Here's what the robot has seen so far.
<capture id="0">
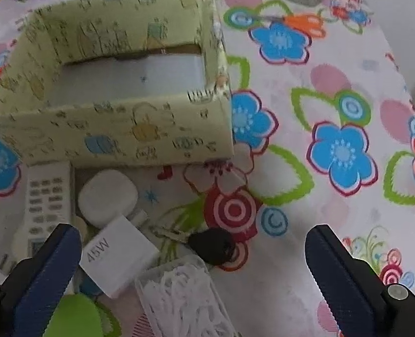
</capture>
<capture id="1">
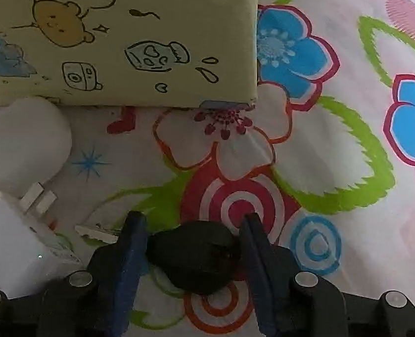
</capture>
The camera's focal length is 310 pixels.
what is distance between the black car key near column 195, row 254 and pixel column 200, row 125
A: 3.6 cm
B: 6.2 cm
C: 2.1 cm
B
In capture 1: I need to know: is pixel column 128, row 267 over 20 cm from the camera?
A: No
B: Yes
A
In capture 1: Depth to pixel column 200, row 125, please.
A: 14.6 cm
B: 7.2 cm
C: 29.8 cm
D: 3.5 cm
A
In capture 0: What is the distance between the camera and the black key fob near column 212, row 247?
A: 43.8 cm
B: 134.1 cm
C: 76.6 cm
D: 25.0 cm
D
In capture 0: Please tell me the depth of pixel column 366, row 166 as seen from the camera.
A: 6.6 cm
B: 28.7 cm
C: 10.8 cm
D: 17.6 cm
B
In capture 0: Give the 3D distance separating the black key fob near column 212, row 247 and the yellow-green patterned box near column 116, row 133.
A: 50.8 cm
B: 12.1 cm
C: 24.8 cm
B
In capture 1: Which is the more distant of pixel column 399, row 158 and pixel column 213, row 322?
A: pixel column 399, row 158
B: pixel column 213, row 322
A
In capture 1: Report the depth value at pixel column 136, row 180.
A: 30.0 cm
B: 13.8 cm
B
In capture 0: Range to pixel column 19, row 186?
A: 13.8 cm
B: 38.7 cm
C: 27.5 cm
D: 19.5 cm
C
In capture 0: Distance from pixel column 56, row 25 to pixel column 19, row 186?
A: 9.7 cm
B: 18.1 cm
B
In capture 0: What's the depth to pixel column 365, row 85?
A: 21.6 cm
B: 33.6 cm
B
